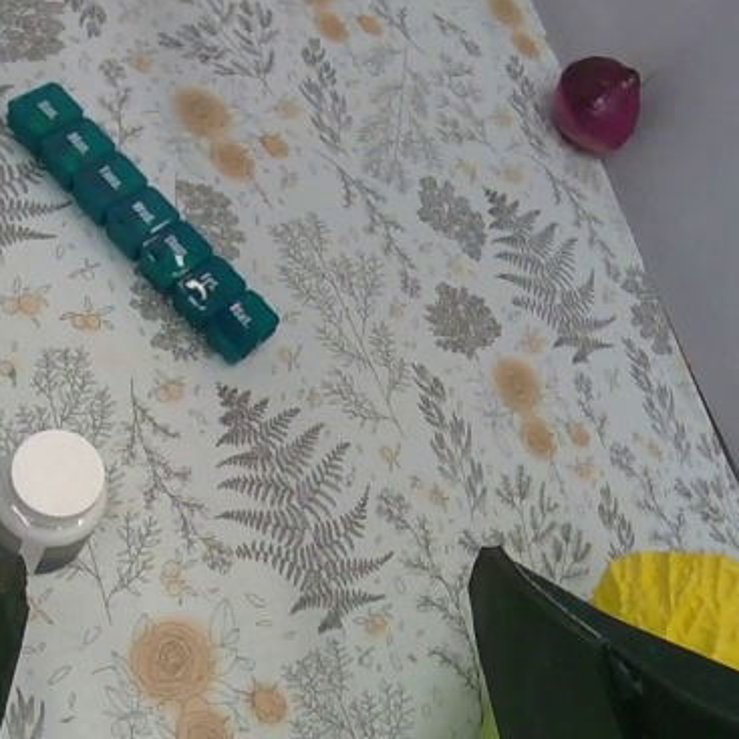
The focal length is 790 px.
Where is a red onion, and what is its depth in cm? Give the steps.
Position in the image: (599, 103)
Opposite edges: (555, 91), (637, 118)
Apparent span = √((637 - 555)² + (118 - 91)²) = 86 px
Actual span ≈ 7.0 cm
Distance = focal length · actual span / apparent span = 790 · 7.0 / 86 = 64.3 cm
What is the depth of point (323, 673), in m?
0.432
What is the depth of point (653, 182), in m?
0.656
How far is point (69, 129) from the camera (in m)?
0.464
